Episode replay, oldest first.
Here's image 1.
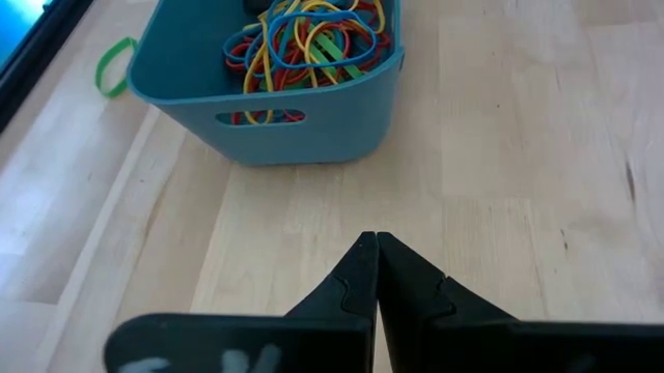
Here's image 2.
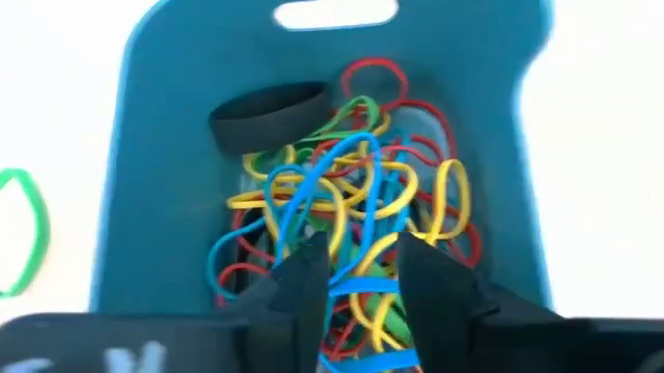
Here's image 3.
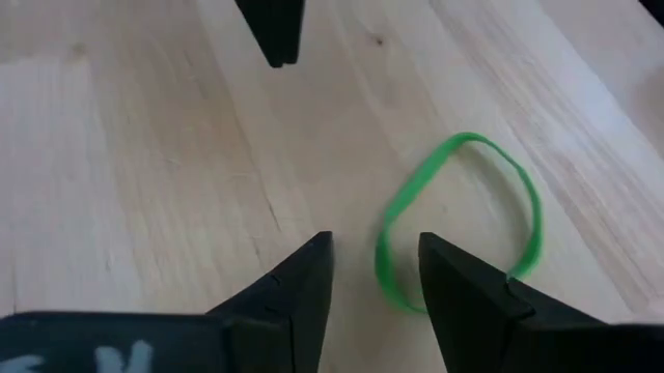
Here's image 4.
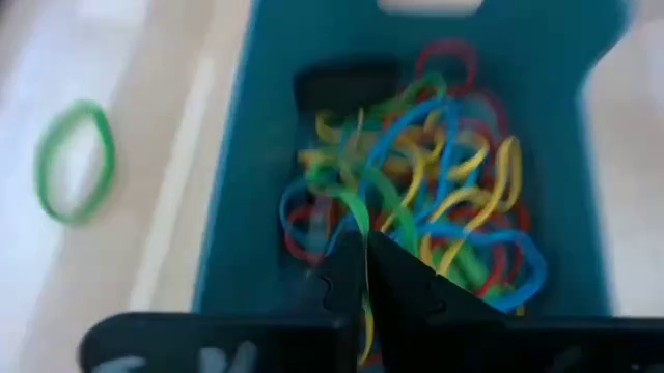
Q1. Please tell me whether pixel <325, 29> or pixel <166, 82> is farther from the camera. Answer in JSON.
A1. {"answer": "pixel <166, 82>"}

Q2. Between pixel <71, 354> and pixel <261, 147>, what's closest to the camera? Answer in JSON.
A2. {"answer": "pixel <261, 147>"}

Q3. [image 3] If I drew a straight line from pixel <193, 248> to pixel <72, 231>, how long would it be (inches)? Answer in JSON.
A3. {"answer_in": 1.6}

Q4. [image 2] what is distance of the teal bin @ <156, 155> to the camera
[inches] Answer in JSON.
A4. {"answer_in": 4.8}

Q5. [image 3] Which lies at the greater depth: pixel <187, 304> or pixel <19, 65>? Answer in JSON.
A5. {"answer": "pixel <19, 65>"}

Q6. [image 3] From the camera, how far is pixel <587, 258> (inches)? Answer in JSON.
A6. {"answer_in": 4.3}

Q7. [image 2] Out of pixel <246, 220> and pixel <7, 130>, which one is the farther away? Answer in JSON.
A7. {"answer": "pixel <7, 130>"}

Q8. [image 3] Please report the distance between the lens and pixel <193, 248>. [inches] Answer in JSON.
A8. {"answer_in": 4.2}

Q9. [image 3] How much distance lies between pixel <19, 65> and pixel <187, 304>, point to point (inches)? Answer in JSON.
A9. {"answer_in": 4.6}

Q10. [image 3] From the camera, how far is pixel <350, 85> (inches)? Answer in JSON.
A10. {"answer_in": 5.1}

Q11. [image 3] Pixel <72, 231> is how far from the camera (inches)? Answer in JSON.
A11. {"answer_in": 4.3}

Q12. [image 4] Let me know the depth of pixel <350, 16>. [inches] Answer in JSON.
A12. {"answer_in": 6.4}

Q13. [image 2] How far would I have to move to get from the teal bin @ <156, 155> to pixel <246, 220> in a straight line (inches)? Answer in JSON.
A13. {"answer_in": 1.8}

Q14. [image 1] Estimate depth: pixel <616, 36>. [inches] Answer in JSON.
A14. {"answer_in": 8.9}

